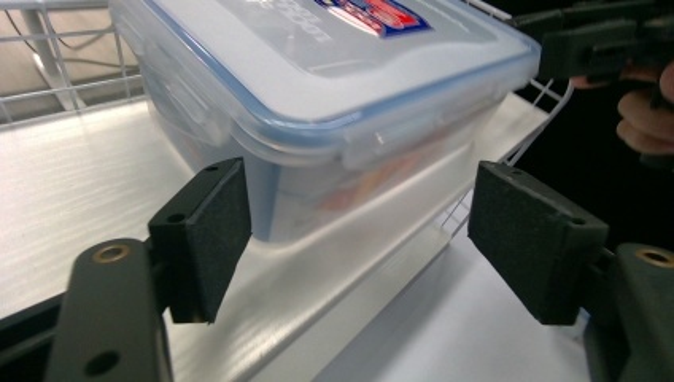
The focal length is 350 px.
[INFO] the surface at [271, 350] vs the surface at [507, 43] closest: The surface at [271, 350].
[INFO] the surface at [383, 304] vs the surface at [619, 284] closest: The surface at [619, 284].
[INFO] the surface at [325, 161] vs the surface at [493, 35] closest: The surface at [325, 161].
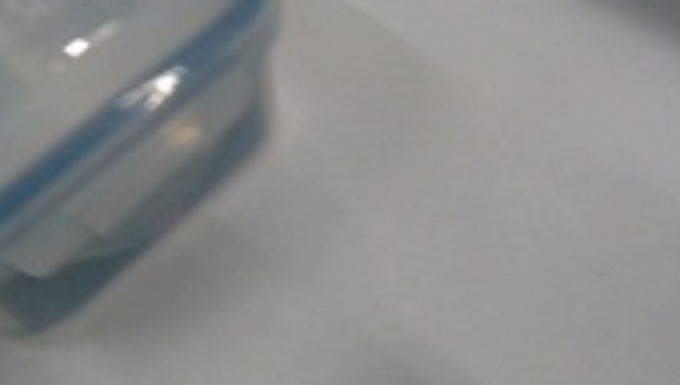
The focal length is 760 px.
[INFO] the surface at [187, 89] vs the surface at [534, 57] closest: The surface at [187, 89].
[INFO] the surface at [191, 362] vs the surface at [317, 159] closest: The surface at [191, 362].
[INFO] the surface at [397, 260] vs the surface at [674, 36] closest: The surface at [397, 260].
